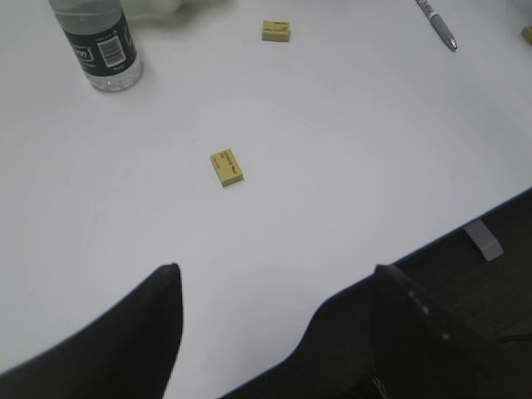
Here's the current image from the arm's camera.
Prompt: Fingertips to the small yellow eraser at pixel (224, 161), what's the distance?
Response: ~27.4 cm

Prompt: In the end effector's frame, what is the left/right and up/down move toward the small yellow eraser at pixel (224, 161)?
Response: left 4.3 cm / down 4.5 cm

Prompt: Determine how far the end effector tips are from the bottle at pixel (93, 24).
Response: ~34.4 cm

